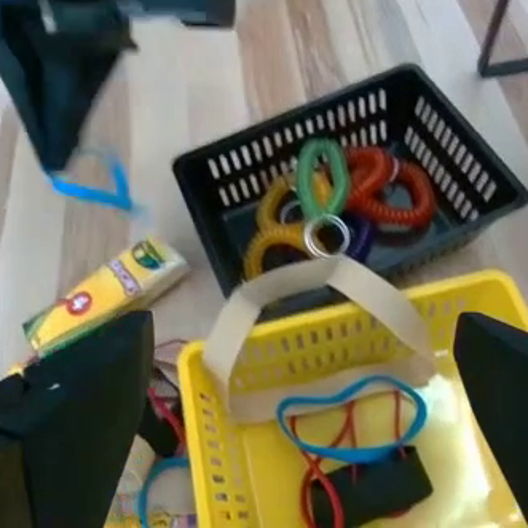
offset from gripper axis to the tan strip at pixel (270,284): left 0.5 centimetres / down 5.1 centimetres
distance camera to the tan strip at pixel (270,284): 24.9 centimetres
